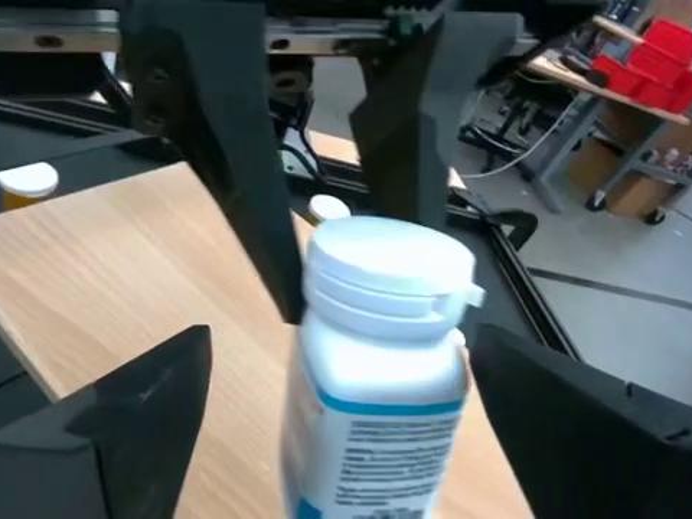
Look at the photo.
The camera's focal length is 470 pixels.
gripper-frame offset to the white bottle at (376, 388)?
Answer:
0.2 inches right / 0.1 inches down / 0.6 inches back
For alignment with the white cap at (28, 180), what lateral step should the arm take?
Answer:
9.2 inches left
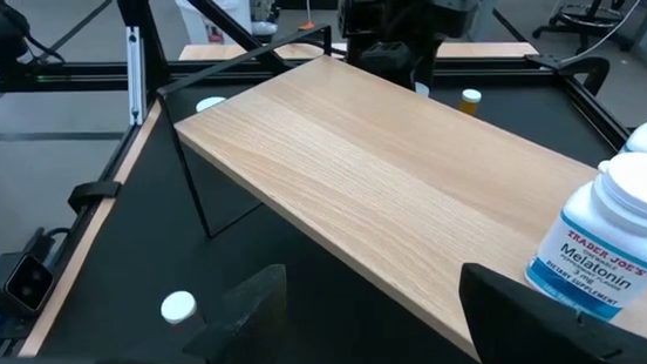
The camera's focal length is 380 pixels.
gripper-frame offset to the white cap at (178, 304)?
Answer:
5.4 inches left / 4.7 inches down / 6.5 inches forward
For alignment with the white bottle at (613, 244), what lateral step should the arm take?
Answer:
4.6 inches right
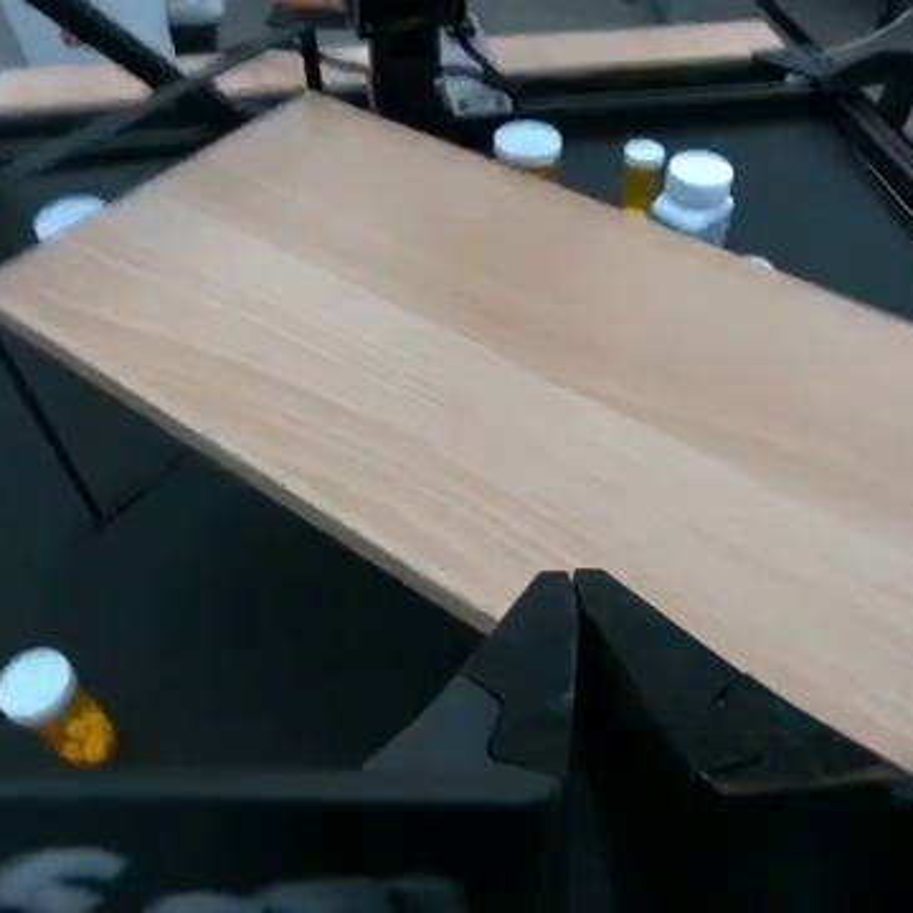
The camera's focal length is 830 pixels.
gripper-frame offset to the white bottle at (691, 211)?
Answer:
4.5 inches right / 0.9 inches up / 17.0 inches forward
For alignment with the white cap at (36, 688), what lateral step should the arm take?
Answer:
7.0 inches left
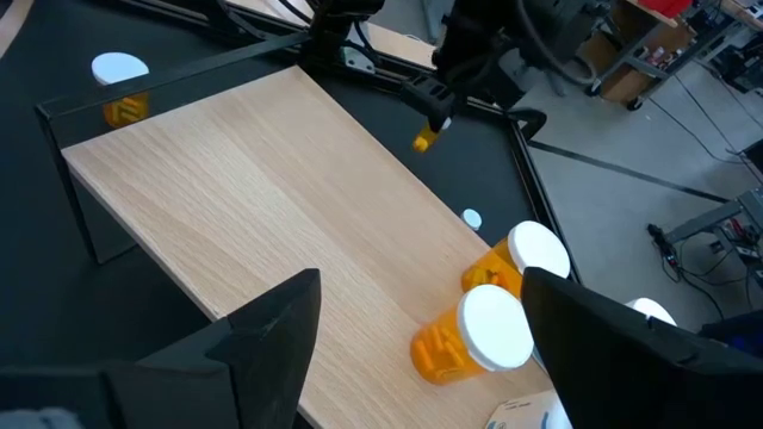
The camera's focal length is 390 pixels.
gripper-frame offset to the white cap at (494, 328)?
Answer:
1.8 inches right / 2.7 inches down / 2.8 inches forward
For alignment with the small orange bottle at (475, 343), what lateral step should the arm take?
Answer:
1.4 inches right
